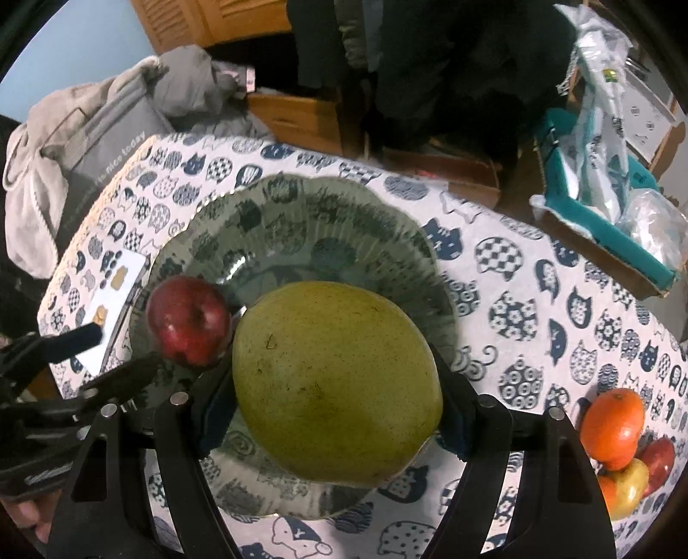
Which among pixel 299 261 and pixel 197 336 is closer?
pixel 197 336

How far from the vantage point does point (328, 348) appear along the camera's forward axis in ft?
0.218

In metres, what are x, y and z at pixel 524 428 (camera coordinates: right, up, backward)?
(0.061, -0.047, -0.057)

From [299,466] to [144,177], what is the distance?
419 mm

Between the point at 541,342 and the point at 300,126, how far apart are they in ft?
2.467

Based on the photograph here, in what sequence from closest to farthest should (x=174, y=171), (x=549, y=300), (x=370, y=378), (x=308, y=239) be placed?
(x=370, y=378) < (x=549, y=300) < (x=308, y=239) < (x=174, y=171)

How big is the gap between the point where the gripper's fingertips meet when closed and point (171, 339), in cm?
11.4

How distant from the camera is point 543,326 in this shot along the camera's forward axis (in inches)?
5.72

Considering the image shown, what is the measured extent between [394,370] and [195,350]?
0.497 ft

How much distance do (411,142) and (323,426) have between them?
69.5cm

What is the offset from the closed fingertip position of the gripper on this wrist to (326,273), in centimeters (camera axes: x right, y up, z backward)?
(-0.6, 4.0, -8.8)

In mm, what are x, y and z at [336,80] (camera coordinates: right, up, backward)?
(7, 362, -388)

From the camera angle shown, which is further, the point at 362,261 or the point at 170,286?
the point at 362,261

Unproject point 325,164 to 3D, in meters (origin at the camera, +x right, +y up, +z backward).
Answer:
(-0.007, 0.111, -0.244)

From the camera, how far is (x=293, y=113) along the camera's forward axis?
0.634 meters

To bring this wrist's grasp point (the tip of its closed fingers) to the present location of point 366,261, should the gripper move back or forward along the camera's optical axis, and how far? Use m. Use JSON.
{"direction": "forward", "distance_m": 0.081}

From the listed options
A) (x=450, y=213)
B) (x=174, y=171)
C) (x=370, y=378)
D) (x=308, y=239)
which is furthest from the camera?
(x=174, y=171)

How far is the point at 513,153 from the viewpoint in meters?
0.431

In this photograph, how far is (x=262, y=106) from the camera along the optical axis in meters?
0.663

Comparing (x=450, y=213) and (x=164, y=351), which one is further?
(x=450, y=213)

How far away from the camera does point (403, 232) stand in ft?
0.688

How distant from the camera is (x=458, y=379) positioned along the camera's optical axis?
3.18 inches

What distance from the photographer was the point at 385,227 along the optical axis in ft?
0.703

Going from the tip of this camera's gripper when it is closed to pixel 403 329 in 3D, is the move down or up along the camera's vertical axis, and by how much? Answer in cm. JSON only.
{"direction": "up", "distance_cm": 2.1}

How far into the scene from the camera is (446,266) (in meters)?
0.192

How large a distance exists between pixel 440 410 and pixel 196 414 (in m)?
0.077

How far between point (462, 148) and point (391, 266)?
563 millimetres
